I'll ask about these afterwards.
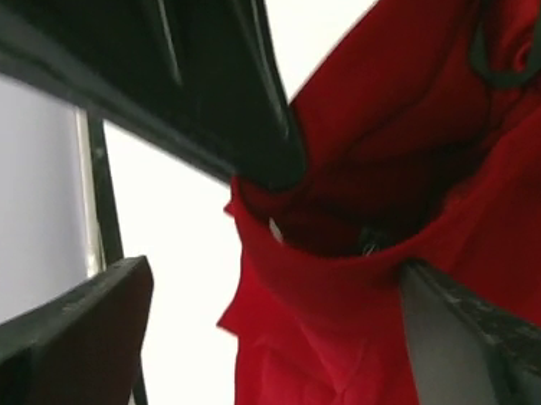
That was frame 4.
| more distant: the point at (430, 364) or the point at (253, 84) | The point at (253, 84) |
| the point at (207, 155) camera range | 13 cm |
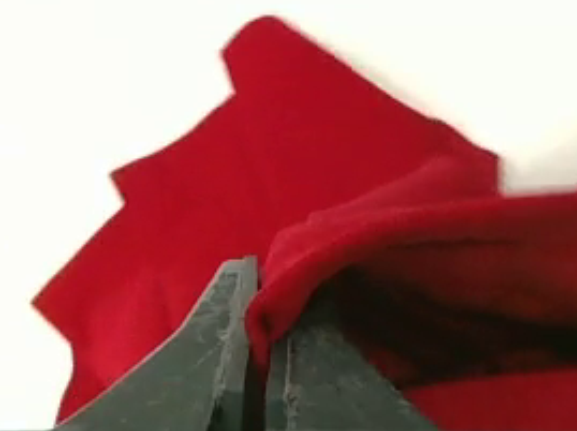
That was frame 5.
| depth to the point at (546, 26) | 37 cm |
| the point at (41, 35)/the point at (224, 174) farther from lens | The point at (41, 35) |
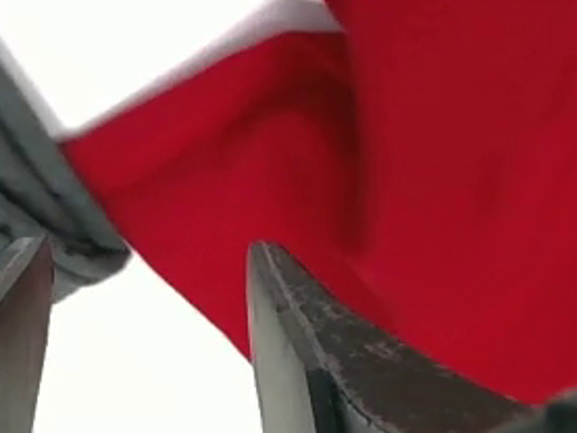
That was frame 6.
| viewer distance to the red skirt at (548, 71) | 25 cm |
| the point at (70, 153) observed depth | 25 cm |
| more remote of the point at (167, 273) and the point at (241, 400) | The point at (241, 400) |
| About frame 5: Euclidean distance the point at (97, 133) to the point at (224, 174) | 9 cm |
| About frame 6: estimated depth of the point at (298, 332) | 10 cm |
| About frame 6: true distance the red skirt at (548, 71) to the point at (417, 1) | 5 cm |
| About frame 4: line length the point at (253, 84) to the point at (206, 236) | 38 cm |
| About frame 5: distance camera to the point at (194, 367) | 10 cm |
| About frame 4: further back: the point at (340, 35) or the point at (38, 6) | The point at (340, 35) |
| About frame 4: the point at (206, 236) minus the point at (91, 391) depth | 41 cm |
